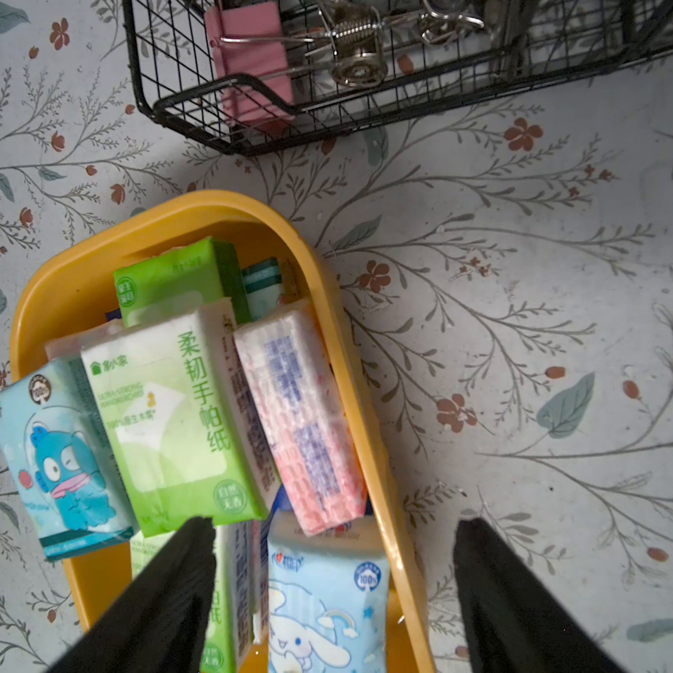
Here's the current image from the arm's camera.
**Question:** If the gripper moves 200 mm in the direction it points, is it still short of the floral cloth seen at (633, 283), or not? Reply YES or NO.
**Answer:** NO

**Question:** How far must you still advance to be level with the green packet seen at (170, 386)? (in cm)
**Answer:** 5.4 cm

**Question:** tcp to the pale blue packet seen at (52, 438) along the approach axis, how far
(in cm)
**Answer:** 5.8 cm

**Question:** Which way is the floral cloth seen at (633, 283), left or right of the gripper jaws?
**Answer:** right

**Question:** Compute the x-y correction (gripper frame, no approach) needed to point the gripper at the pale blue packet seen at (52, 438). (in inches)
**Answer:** left by 4.6 in / down by 1.0 in

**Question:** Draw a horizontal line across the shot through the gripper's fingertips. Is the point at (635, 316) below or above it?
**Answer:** above

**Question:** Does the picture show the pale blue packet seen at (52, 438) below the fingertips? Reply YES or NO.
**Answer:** NO

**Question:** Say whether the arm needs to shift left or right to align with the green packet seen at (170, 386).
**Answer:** left

